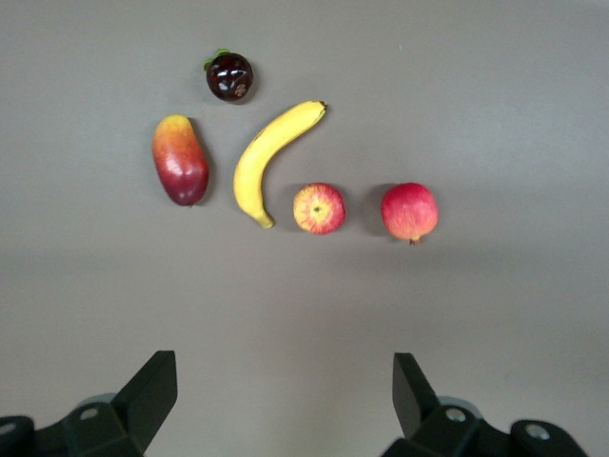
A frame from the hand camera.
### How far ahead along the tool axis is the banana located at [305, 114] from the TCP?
14 in

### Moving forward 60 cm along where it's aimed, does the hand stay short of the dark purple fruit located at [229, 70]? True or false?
false

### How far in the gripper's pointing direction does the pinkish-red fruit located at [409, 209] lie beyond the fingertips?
13 in

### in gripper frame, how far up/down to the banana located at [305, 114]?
up: 7 in

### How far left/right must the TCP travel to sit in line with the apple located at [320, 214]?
right: 1 in

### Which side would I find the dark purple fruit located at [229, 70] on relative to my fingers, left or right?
left

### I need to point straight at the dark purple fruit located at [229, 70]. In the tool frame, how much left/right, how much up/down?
left: 3 in, up: 9 in

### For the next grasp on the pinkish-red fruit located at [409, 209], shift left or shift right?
right

